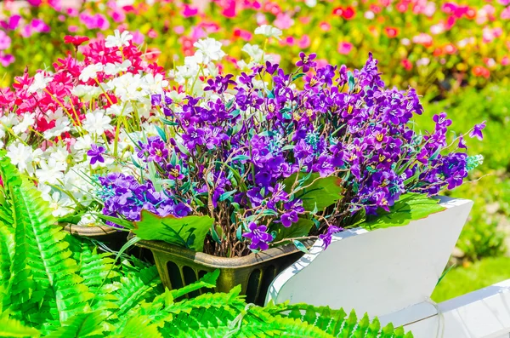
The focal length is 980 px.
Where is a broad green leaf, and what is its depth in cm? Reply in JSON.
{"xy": [405, 211], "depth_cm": 121.8}
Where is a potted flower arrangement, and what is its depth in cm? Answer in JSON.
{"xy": [274, 166], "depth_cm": 109.8}
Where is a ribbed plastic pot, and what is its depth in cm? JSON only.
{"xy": [229, 268], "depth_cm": 107.9}
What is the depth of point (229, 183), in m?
1.13
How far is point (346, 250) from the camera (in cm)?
117.1
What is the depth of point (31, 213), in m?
1.11
